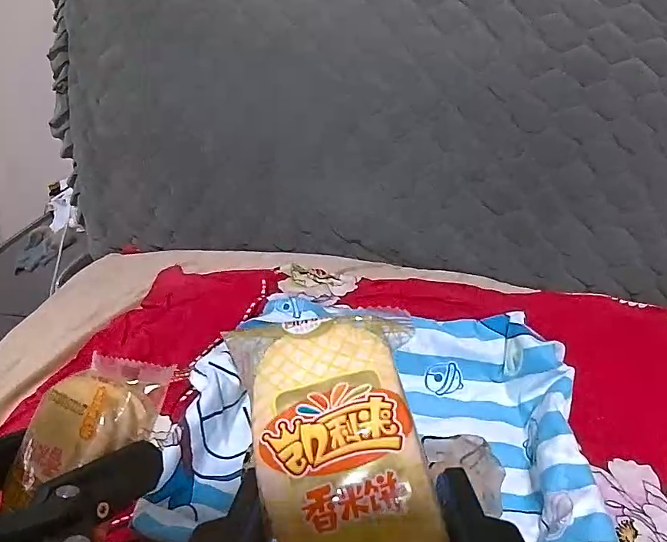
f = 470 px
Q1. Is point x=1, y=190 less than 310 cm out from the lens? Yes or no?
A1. Yes

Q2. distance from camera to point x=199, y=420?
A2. 36.1 cm

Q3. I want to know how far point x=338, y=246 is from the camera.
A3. 67.6 cm

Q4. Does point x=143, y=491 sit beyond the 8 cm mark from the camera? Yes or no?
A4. Yes

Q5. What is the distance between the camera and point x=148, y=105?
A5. 68.4 cm

